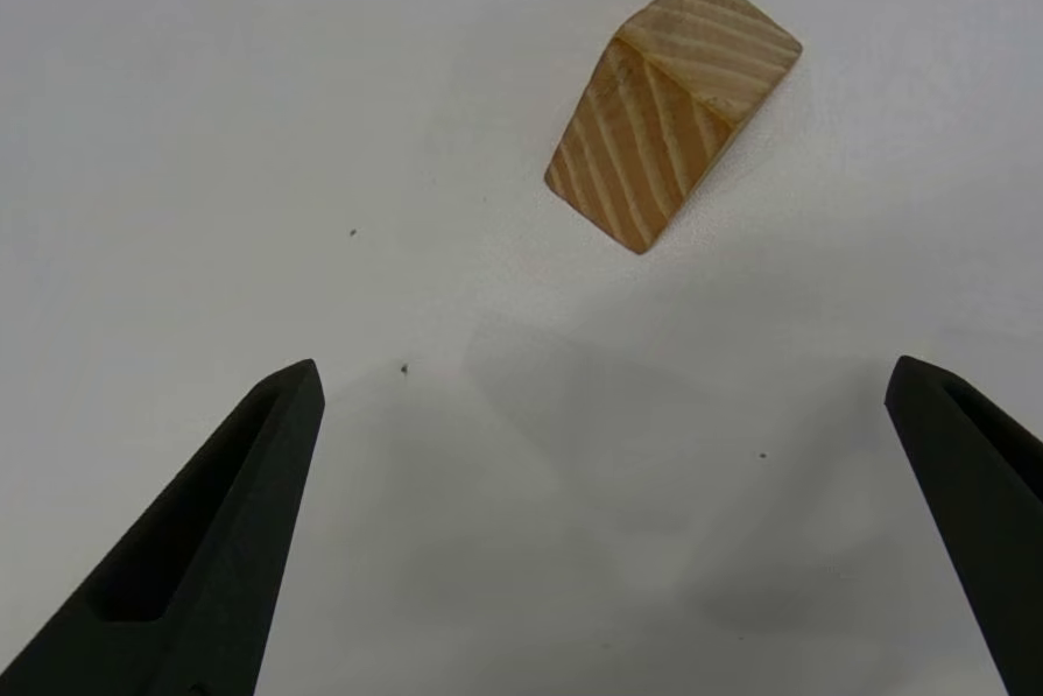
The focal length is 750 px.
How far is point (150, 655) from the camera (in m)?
0.069
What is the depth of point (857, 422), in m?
0.147
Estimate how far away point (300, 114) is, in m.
0.149
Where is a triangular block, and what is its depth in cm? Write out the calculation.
Location: (672, 149)
Opposite edges: (600, 56), (722, 153)
Size in pixels = sqrt((722 - 600)^2 + (153 - 56)^2) = 156 px
Physical size: about 2.6 cm
Distance from the camera = focal length * physical size / size in pixels = 750 * 2.6 / 156 = 12.5 cm
